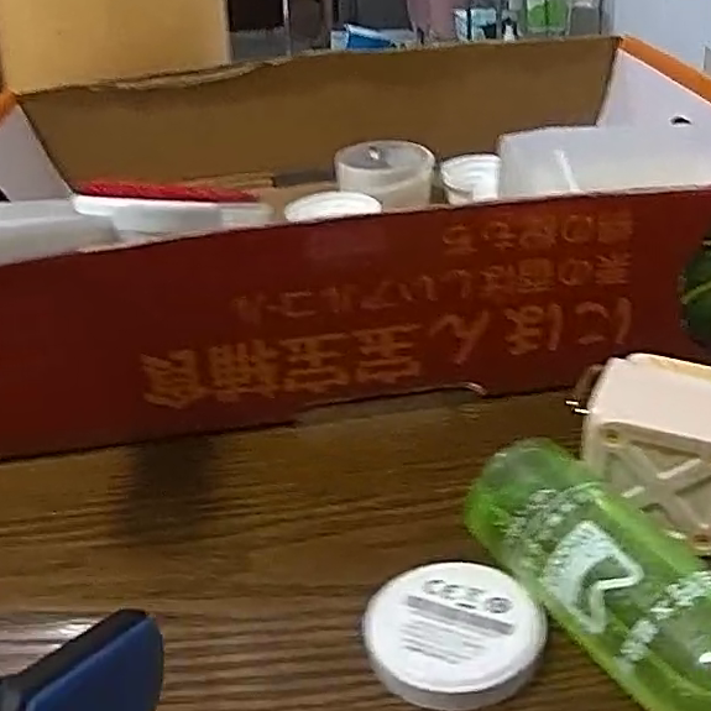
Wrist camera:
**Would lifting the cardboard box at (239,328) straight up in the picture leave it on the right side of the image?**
no

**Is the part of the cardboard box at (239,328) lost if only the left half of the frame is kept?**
no

